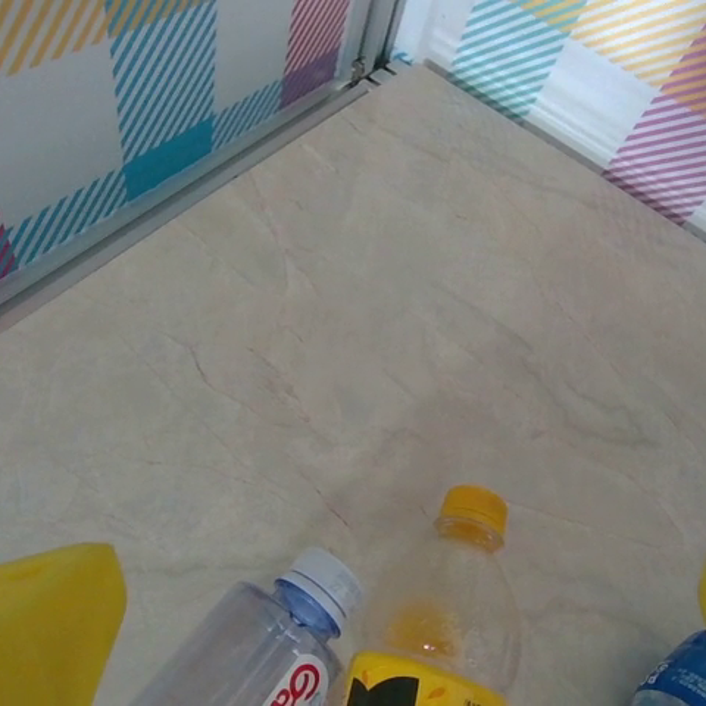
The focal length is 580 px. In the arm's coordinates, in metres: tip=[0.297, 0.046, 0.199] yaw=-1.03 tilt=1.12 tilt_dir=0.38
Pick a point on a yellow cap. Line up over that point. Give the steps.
Yellow cap: pixel (475, 503)
Where the gripper would land: (288, 682)
Offset right in the picture ≈ 0.075 m
Offset up in the picture ≈ 0.074 m
Picture right, in the arm's axes = (cos(yaw), sin(yaw)) = (cos(-1.03), sin(-1.03)) = (0.515, -0.857)
Picture up, in the arm's axes = (-sin(yaw), cos(yaw)) = (0.857, 0.515)
Move = offset right × picture right + offset up × picture up = 0.075 × (0.515, -0.857) + 0.074 × (0.857, 0.515) = (0.102, -0.026) m
Target = tip + move = (0.297, 0.046) + (0.102, -0.026) = (0.399, 0.020) m
Distance to move = √(0.102² + (-0.026)²) = 0.105 m
Lined up before the move (within 0.02 m)? 0.105 ≥ 0.02, so no
